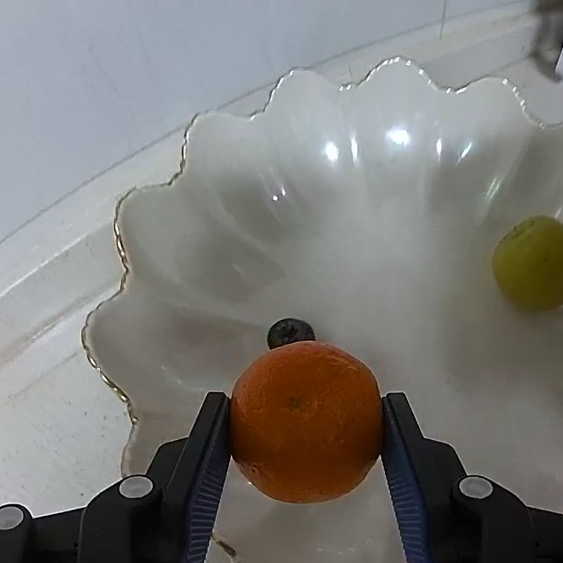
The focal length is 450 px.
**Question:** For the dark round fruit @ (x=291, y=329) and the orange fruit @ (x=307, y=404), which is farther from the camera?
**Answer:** dark round fruit

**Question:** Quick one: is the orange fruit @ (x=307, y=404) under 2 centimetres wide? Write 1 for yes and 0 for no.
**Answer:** 0

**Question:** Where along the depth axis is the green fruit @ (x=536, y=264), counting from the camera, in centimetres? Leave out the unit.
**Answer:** 19.2

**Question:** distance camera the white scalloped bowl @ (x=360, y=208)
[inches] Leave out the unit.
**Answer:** 10.1

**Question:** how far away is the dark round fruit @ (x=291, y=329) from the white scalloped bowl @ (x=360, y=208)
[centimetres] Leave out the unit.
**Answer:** 9.0

